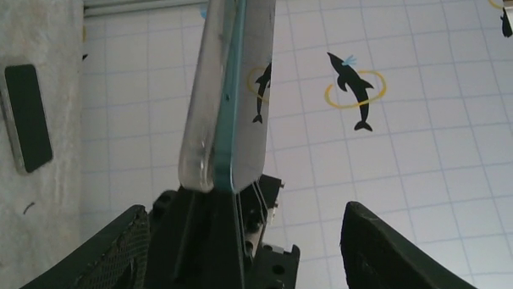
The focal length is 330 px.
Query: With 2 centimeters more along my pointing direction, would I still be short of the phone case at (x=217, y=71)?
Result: yes
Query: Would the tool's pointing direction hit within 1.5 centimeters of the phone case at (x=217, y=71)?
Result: no
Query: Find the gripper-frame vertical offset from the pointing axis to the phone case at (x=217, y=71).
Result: up 3.0 centimeters
